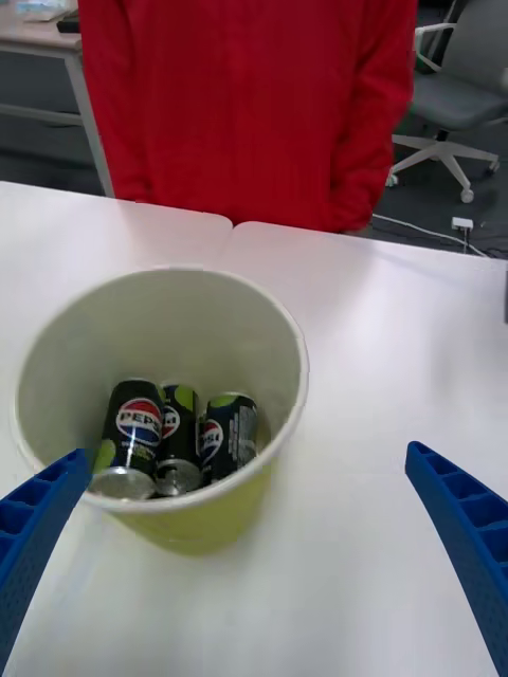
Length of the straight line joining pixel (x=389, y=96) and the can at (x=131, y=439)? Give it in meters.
Close to 0.634 meters.
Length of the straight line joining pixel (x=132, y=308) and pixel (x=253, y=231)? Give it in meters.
Close to 0.433 meters.
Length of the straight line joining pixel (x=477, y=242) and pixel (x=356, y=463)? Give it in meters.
Close to 1.886 meters.
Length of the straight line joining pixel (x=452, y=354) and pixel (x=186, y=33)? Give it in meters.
Close to 0.596 meters.
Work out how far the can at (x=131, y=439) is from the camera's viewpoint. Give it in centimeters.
Somewhere near 34.5 centimeters.
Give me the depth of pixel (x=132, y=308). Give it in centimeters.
I'd say 37.4 centimeters.
